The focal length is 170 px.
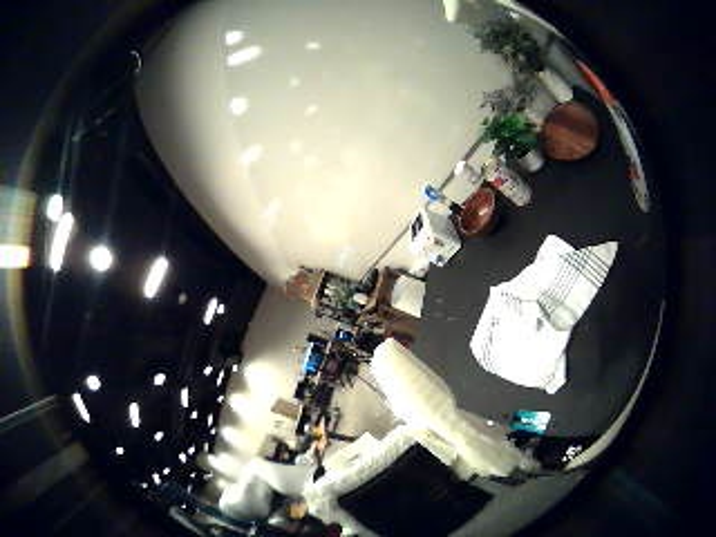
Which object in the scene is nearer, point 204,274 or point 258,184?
point 258,184

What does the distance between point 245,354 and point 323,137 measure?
684.0cm

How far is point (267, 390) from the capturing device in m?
4.39

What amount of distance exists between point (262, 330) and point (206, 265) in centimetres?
328.8

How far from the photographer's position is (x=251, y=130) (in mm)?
768

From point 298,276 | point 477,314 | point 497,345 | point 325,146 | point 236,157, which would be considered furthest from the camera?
point 298,276

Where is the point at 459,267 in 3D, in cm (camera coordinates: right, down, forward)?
(43.5, 0.8, 65.3)

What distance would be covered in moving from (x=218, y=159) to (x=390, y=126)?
176.2 cm

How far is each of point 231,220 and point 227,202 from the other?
19.77 inches

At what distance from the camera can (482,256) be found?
538 mm

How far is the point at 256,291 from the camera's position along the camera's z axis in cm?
561.9

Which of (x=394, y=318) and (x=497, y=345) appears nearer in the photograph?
(x=497, y=345)

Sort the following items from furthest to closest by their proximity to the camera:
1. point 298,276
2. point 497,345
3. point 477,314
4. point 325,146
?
point 298,276 → point 325,146 → point 477,314 → point 497,345

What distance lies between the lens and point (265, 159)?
0.98 metres

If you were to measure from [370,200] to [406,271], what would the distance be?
900mm

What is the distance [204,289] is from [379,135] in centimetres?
466.8

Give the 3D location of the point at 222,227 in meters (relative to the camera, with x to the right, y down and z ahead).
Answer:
(-2.618, -0.747, 2.690)

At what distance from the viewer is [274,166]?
40.13 inches

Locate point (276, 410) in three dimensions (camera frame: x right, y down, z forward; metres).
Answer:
(-2.471, 4.423, 3.781)

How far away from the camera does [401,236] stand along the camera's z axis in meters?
1.31

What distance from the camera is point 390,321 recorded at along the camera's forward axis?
1.54 metres

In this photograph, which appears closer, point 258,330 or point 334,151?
point 334,151

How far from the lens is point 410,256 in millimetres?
1466
